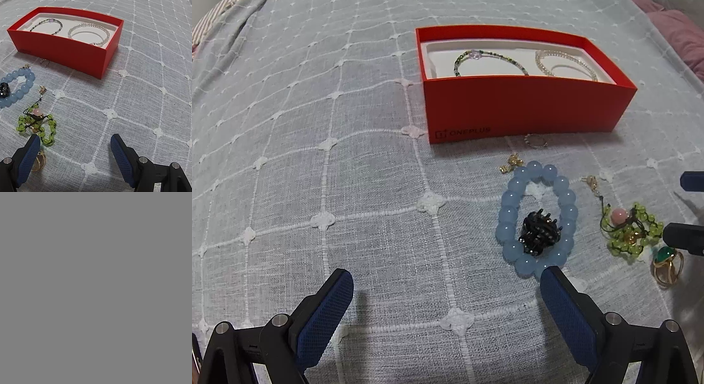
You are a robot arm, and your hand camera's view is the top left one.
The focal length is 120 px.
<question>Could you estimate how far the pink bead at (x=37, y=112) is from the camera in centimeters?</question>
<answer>About 14 centimeters from the camera.</answer>
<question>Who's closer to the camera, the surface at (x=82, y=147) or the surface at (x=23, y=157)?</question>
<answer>The surface at (x=23, y=157), it seems.</answer>
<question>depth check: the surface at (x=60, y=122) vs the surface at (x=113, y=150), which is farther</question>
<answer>The surface at (x=60, y=122) is the farther one.</answer>
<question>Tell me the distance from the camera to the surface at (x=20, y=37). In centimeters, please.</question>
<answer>Somewhere near 16 centimeters.</answer>
